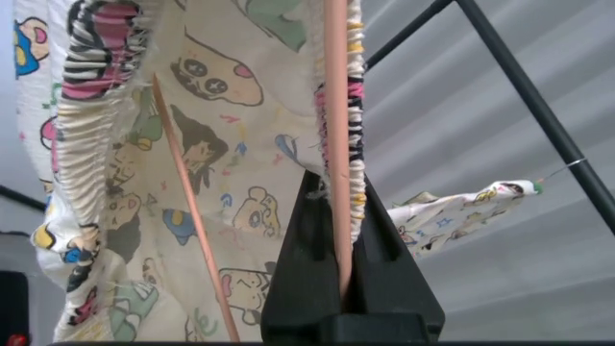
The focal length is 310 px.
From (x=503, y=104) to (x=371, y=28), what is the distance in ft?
2.14

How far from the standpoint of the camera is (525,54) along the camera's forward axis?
39.05 inches

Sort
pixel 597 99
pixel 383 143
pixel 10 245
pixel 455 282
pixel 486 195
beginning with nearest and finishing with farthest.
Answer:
pixel 486 195 < pixel 10 245 < pixel 597 99 < pixel 455 282 < pixel 383 143

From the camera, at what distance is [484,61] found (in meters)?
1.07

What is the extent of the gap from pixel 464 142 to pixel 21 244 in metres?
1.30

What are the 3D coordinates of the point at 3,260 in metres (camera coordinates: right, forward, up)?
(-0.619, 0.618, -0.186)

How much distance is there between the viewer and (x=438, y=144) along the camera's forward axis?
3.859 feet

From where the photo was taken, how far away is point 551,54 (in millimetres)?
944

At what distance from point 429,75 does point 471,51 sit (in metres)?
0.16

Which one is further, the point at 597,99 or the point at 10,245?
the point at 597,99

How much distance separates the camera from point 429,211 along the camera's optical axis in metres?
0.48

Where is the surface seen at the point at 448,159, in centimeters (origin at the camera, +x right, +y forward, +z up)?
(52.6, 114.8, 4.2)

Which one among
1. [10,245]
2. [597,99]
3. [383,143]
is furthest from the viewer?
[383,143]

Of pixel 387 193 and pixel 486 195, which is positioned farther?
pixel 387 193

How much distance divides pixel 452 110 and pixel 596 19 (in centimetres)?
44.3

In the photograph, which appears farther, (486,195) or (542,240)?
(542,240)

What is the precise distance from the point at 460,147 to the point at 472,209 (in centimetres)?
70.6

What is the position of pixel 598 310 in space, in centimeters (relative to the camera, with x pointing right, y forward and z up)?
(80.9, 84.8, -39.3)

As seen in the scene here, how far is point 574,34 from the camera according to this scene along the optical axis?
90.9 centimetres

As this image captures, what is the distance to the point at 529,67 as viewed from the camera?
3.184 feet

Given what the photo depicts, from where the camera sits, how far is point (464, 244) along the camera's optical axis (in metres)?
1.06

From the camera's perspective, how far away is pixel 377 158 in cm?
136.3

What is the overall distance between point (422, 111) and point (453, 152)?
207 mm
